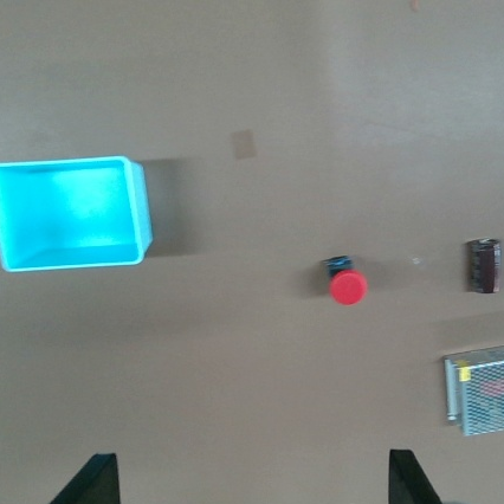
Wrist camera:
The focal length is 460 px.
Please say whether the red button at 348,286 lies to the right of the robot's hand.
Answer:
yes
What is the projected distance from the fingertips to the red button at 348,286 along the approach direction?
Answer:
34.3 cm
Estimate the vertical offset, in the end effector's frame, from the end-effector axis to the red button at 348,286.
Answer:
up 3.5 cm
